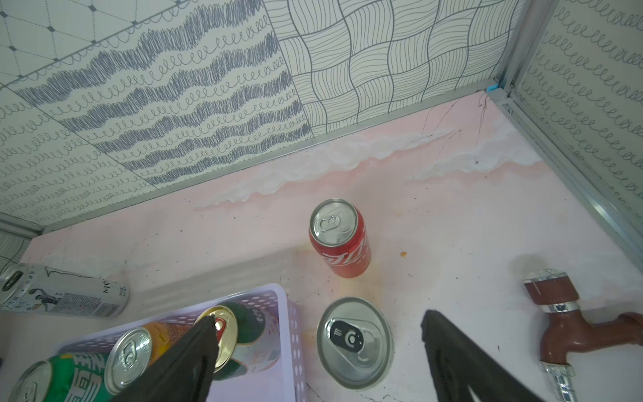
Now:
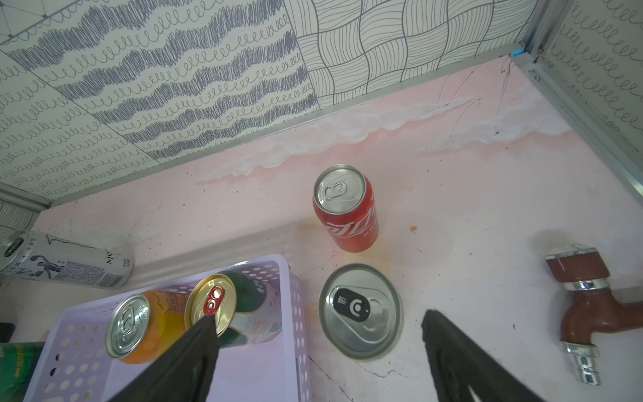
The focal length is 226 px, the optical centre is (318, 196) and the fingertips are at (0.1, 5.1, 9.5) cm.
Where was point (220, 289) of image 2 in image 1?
[221, 321]
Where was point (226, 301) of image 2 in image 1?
[228, 333]
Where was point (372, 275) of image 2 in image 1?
[364, 307]
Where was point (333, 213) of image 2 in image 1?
[328, 245]
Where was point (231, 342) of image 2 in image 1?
[232, 373]
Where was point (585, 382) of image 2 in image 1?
[564, 400]
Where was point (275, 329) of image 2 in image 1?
[273, 357]
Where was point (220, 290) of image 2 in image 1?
[222, 322]
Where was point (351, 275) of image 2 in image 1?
[346, 307]
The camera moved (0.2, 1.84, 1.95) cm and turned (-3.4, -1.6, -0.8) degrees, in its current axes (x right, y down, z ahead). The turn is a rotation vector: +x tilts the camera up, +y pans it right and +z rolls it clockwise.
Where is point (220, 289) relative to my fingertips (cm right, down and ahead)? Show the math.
Same point in image 1: (221, 321)
Lens distortion: small, but non-square pixels can throw off triangulation
Estimated depth: about 21.3 cm
Right of the camera: about -9.3 cm
Down from the camera: about 8.2 cm
From the fingertips = (right, down, depth) - fingertips = (-9.3, 8.2, 21.3) - (0.1, 5.1, 9.5) = (-9.4, 3.1, 11.8) cm
Is that point where the fingertips would close? no
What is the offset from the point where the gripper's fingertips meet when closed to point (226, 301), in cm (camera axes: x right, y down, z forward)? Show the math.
Same point in image 1: (228, 333)
Lens distortion: small, but non-square pixels can throw off triangulation
Estimated depth: about 20.6 cm
Right of the camera: about -8.4 cm
Down from the camera: about 8.9 cm
From the fingertips = (right, down, depth) - fingertips = (-8.4, 8.9, 20.6) - (0.1, 5.1, 9.5) = (-8.5, 3.8, 11.1) cm
Is that point where the fingertips would close? no
